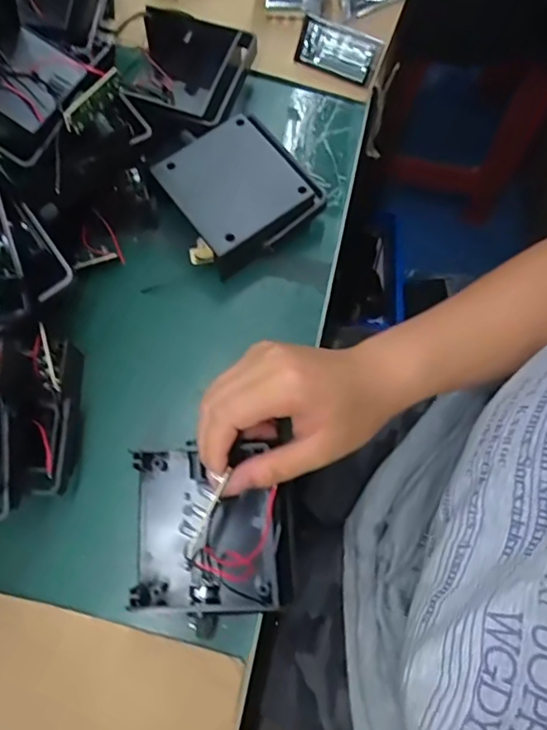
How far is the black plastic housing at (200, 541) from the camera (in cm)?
31.8
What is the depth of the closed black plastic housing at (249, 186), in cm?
38.8
